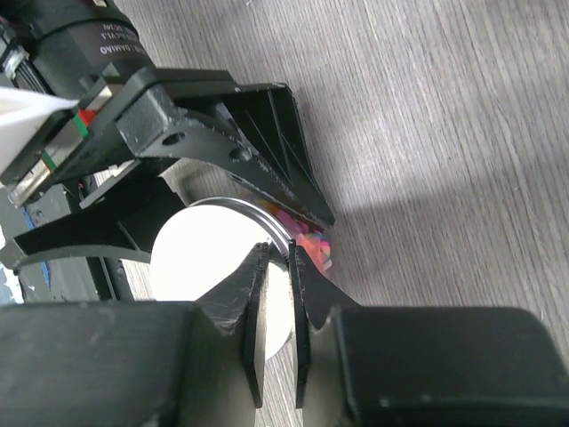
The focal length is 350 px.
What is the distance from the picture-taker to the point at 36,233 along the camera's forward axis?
0.156 metres

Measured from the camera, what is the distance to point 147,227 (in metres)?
0.201

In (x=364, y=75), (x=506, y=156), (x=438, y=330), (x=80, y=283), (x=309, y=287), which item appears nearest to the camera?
(x=438, y=330)

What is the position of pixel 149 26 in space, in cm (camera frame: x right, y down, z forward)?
(-9.4, -12.9, 23.7)

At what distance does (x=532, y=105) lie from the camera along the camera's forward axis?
15.7 cm

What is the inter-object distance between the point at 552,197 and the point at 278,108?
138 millimetres

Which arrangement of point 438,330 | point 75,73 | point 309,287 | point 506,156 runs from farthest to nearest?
point 506,156 > point 75,73 > point 309,287 > point 438,330

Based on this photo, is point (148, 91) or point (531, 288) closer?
point (148, 91)

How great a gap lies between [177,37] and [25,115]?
0.487 ft

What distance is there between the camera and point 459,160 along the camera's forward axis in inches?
6.82

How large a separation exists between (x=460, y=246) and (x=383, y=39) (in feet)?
0.375

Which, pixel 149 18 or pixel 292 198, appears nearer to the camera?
pixel 292 198

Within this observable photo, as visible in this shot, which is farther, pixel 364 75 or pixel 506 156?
pixel 364 75

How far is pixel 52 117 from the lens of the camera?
0.379 ft

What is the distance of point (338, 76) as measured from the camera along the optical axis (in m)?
0.191

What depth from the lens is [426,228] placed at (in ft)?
0.607

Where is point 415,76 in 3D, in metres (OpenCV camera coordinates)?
(0.066, -0.069, 0.175)

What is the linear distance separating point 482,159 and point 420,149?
0.096ft

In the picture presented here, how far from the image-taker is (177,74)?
0.364 feet

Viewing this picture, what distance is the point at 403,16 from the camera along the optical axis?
173 millimetres

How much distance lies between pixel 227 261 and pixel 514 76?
15.7 cm

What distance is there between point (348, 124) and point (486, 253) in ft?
0.323

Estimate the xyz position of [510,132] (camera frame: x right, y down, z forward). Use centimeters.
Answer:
(10.6, -3.8, 16.2)
